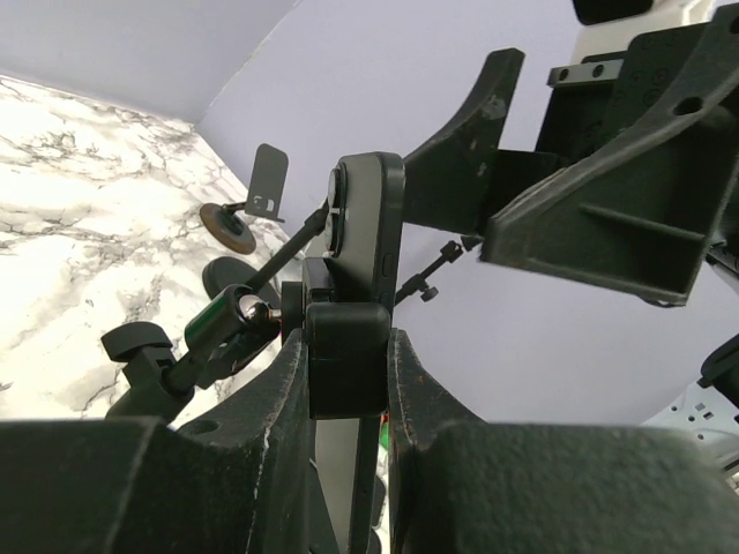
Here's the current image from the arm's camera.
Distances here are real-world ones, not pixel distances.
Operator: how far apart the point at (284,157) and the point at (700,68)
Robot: 551 mm
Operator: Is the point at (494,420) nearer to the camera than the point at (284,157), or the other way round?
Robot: the point at (284,157)
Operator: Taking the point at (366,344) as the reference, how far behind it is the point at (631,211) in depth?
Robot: 28 mm
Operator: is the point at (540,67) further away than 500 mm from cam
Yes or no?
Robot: yes
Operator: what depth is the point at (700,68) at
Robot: 148 mm
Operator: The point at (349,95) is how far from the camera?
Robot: 778 mm
